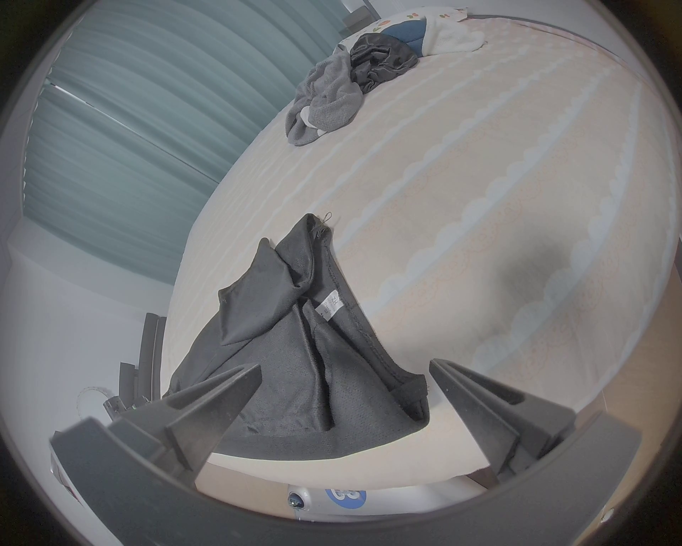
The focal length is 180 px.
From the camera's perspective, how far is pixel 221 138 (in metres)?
1.06

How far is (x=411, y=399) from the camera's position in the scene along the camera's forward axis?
93mm

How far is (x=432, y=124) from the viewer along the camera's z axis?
16.2cm

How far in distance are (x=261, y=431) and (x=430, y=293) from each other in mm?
198

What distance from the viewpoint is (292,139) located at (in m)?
0.34

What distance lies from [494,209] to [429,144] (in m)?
0.10

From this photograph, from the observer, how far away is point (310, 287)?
177 mm

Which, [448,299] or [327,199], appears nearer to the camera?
[448,299]

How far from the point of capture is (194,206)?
1380mm

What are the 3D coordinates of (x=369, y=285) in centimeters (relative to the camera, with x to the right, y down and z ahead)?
(2.3, 0.9, 14.8)

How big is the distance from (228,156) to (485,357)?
179.1 cm

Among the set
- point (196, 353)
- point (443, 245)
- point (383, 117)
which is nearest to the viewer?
point (443, 245)

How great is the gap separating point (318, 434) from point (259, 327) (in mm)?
122

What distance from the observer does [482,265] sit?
10.1 centimetres

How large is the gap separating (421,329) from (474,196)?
109 millimetres

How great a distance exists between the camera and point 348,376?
11.4cm

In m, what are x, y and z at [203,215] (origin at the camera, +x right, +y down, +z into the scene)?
(-0.874, -0.374, 0.976)

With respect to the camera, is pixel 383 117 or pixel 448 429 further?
pixel 383 117

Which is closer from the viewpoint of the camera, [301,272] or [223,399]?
[223,399]

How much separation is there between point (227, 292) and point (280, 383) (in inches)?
6.97

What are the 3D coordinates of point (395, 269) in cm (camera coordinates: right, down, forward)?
(4.2, -0.4, 13.9)

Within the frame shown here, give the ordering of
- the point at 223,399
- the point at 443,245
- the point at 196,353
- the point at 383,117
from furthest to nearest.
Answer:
the point at 196,353
the point at 383,117
the point at 443,245
the point at 223,399

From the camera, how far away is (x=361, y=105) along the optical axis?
10.72 inches
